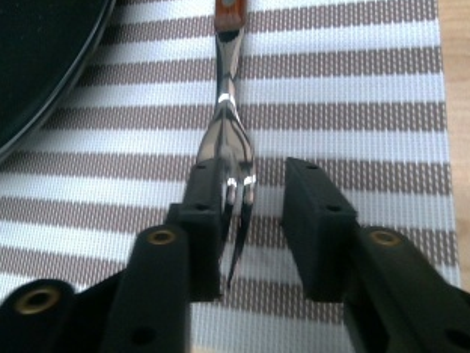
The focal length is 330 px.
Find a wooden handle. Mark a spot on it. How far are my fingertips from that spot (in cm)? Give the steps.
Where the fingertips would meet: at (246, 190), depth ≈ 11.2 cm
Wooden handle: at (229, 17), depth ≈ 14.0 cm
Ahead = object depth - fingertip depth = 14.0 - 11.2 = 2.8 cm
Right of the fingertips ≈ -0.5 cm
Down from the fingertips ≈ -7.3 cm
Distance = √(ahead² + right² + down²) = √(2.8² + (-0.5)² + (-7.3)²) = 7.8 cm
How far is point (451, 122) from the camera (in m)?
0.11
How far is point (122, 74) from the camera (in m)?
0.15
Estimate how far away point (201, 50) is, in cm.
14.7
